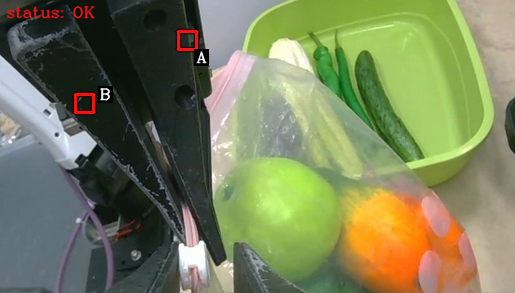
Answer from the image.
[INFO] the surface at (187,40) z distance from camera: 0.132 m
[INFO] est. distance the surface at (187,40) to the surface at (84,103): 0.040 m
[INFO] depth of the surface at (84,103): 0.131 m
